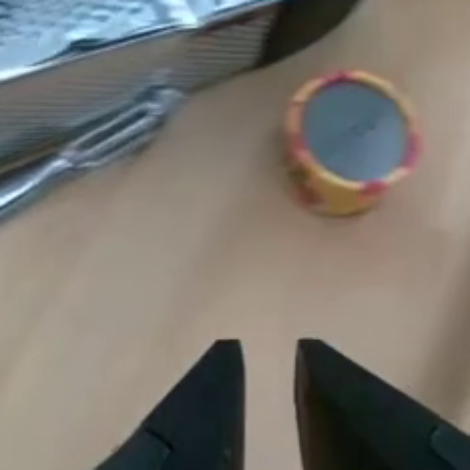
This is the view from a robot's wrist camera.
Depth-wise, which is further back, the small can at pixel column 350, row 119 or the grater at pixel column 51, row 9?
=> The small can
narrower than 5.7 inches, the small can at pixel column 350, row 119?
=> Yes
